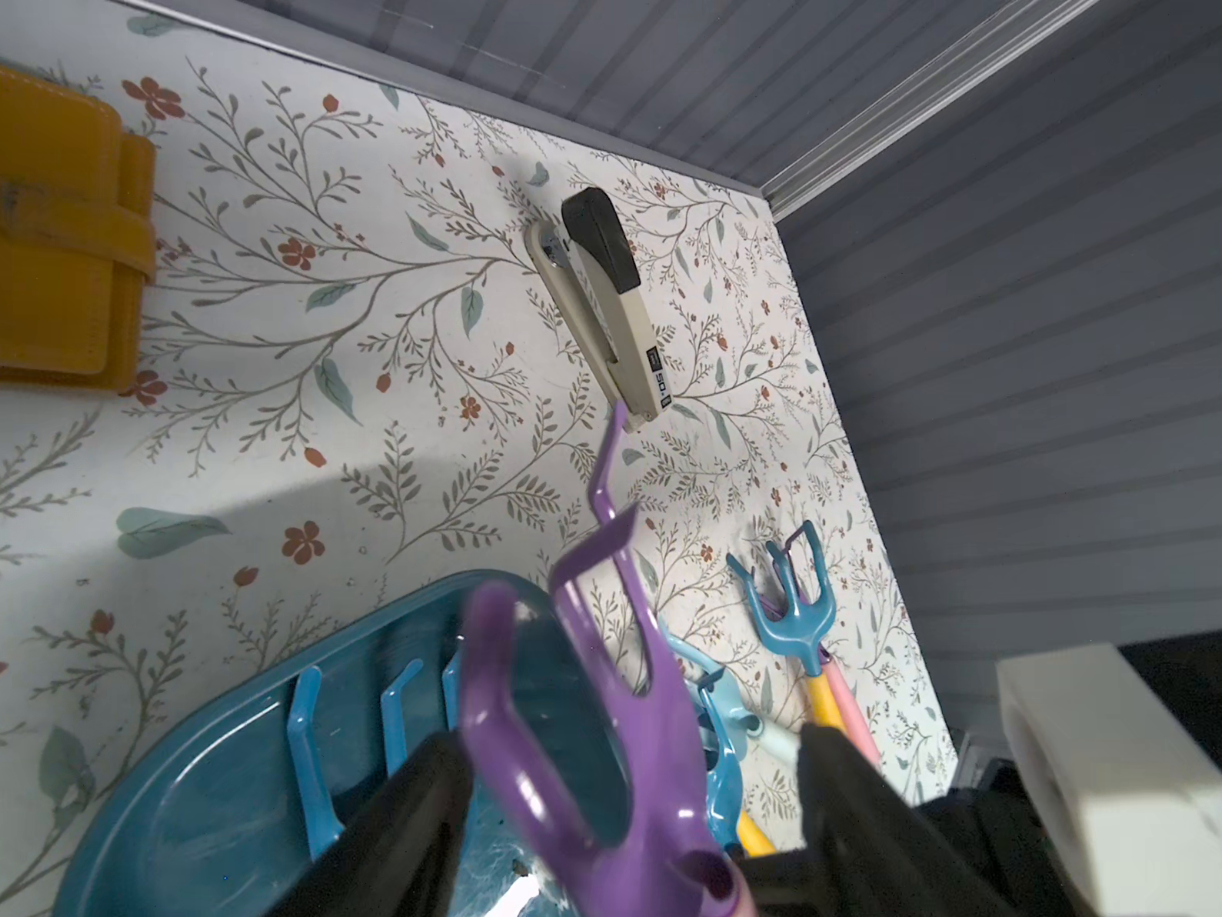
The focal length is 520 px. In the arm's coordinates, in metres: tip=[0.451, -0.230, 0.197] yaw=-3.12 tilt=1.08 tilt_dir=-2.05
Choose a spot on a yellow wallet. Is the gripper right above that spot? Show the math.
Yellow wallet: at (21, 187)
Spot straight below the gripper: (345, 727)
Error right in the picture ≈ -0.141 m
Error up in the picture ≈ 0.157 m
Picture right, in the arm's axes = (cos(yaw), sin(yaw)) = (cos(-3.12), sin(-3.12)) = (-1.000, -0.022)
Picture up, in the arm's axes = (-sin(yaw), cos(yaw)) = (0.022, -1.000)
Move = error right · picture right + error up · picture up = -0.141 · (-1.000, -0.022) + 0.157 · (0.022, -1.000) = (0.144, -0.154) m
New position = tip + move = (0.451, -0.230) + (0.144, -0.154) = (0.595, -0.384) m
Distance to move = √(0.144² + (-0.154)²) = 0.211 m
Lined up (within 0.02 m)? 0.211 ≥ 0.02, so no
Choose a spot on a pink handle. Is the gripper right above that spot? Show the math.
Pink handle: at (846, 709)
Spot straight below the gripper: (345, 727)
Error right in the picture ≈ 0.387 m
Error up in the picture ≈ 0.004 m
Picture right, in the arm's axes = (cos(yaw), sin(yaw)) = (cos(-3.12), sin(-3.12)) = (-1.000, -0.022)
Picture up, in the arm's axes = (-sin(yaw), cos(yaw)) = (0.022, -1.000)
Move = error right · picture right + error up · picture up = 0.387 · (-1.000, -0.022) + 0.004 · (0.022, -1.000) = (-0.387, -0.013) m
New position = tip + move = (0.451, -0.230) + (-0.387, -0.013) = (0.064, -0.243) m
Distance to move = √((-0.387)² + (-0.013)²) = 0.387 m
Lined up (within 0.02 m)? 0.387 ≥ 0.02, so no
